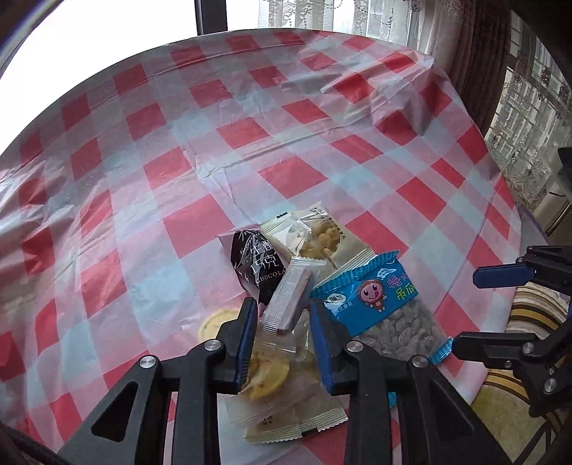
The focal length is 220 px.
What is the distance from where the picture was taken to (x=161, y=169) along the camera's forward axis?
0.235 metres

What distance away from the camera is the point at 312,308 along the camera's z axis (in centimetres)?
10.9

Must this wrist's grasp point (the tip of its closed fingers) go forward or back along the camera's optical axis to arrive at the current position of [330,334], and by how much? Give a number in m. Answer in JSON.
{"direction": "back", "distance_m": 0.046}

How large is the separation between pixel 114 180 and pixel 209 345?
0.278 metres

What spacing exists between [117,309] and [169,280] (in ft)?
0.188

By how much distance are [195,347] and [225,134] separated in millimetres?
275

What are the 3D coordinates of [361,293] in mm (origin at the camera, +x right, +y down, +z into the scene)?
(52, 30, 138)

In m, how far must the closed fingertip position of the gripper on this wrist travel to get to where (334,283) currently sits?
0.041

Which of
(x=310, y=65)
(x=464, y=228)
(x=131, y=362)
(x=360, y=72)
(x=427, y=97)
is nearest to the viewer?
(x=131, y=362)

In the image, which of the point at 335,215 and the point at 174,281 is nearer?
the point at 174,281

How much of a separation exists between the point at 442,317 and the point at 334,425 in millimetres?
120

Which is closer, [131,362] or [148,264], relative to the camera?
[131,362]

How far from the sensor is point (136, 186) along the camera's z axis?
0.729ft

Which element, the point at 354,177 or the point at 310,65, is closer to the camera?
the point at 354,177

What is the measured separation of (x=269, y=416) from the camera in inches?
3.90

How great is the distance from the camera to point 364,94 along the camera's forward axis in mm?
297

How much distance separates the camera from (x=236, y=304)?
0.153m

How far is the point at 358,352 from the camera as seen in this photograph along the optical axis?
0.237 ft

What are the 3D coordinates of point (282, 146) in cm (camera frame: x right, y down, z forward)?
(0.0, -12.9, 26.1)

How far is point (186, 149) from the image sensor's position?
25.0 cm

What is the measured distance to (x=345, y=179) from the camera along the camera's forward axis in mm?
228

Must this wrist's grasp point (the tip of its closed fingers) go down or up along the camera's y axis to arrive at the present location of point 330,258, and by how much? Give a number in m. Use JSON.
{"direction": "up", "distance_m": 0.027}

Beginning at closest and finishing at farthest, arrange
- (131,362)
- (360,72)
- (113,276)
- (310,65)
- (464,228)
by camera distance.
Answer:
(131,362) < (113,276) < (464,228) < (360,72) < (310,65)

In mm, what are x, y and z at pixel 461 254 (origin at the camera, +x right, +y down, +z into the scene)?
(189, 8, 176)

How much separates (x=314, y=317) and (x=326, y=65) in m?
0.444

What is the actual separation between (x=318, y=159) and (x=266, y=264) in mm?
164

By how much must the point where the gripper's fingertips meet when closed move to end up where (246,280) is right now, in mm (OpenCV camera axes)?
(-25, -11, 21)
